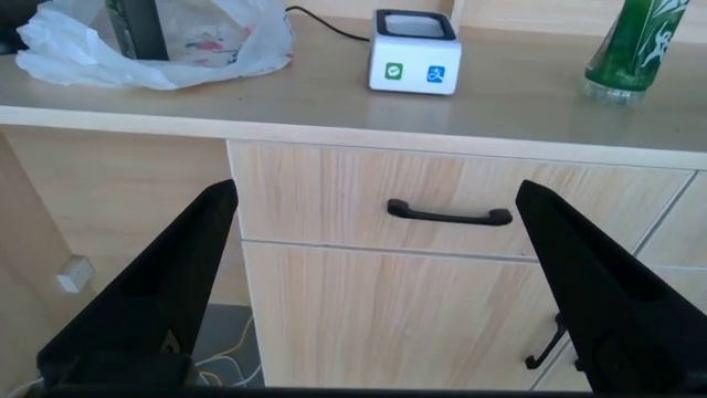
The range from the camera to point (150, 186) is 94.3cm.
Measured in 3D, the distance from point (76, 48) to point (120, 321) is 35.4cm.
Looking at point (76, 48) and point (108, 271), the camera sits closer to point (76, 48).
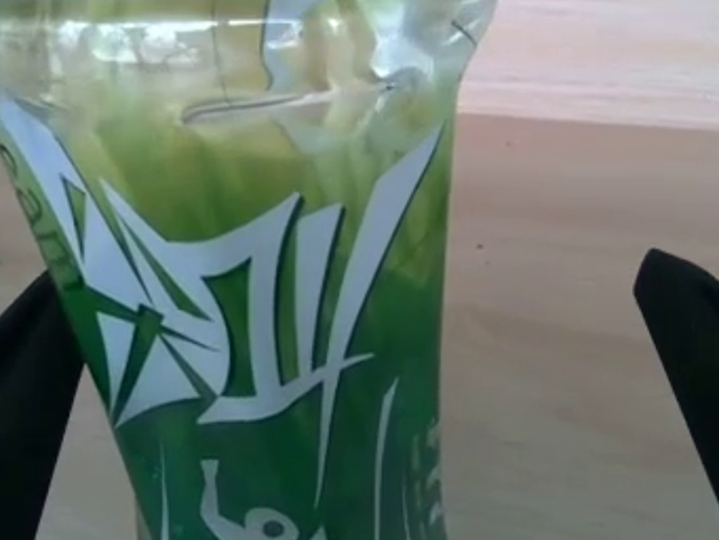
The range from the camera to point (667, 515) is 20.3cm.
Measured in 3D, the distance from point (553, 11) to point (176, 85) is 39.3cm.
Looking at point (553, 11) and point (270, 380), the camera sits closer to point (270, 380).
